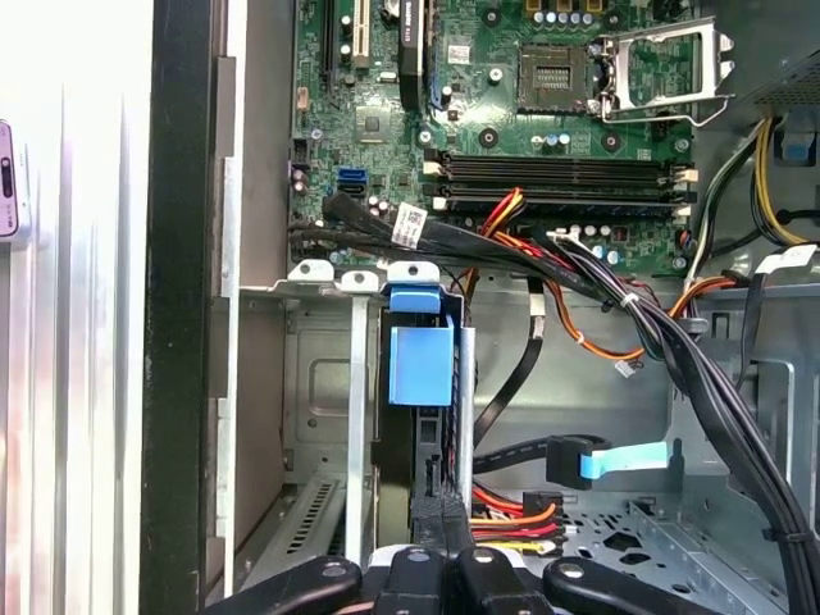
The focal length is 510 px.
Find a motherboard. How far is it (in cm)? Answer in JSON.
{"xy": [440, 105], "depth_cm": 30.2}
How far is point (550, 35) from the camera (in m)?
0.308
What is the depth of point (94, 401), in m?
0.328
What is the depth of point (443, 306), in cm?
17.9
